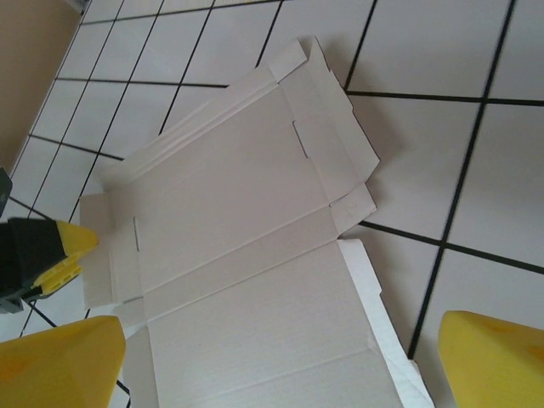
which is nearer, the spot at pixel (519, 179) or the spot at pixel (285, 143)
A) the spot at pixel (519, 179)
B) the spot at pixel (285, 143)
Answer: A
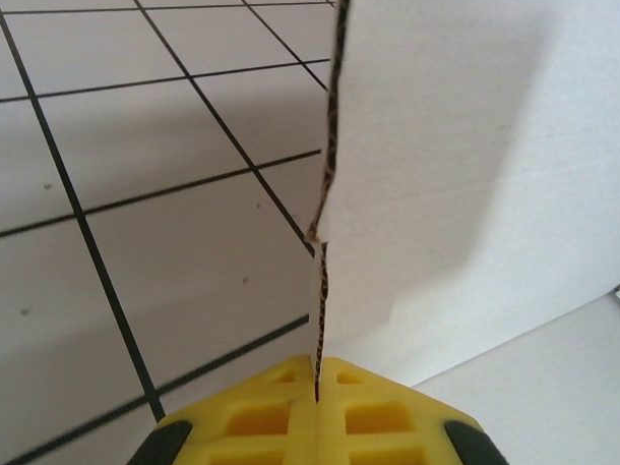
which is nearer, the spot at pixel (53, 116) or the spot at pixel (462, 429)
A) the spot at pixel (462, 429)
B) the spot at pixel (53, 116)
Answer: A
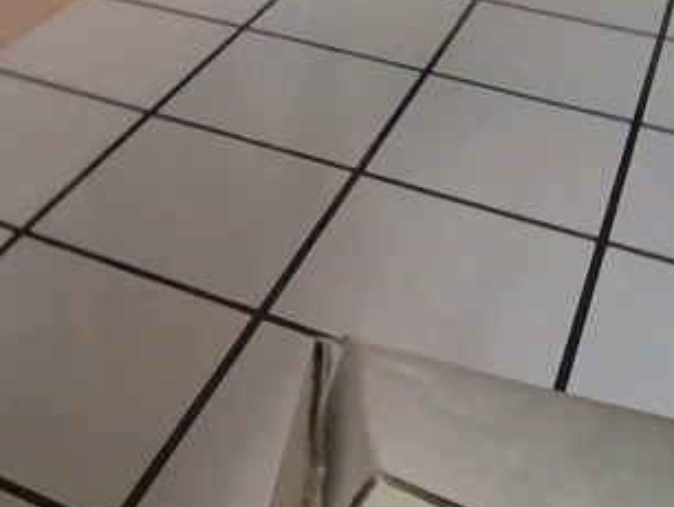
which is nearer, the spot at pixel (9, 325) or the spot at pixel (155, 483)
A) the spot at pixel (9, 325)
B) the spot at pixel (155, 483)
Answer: B
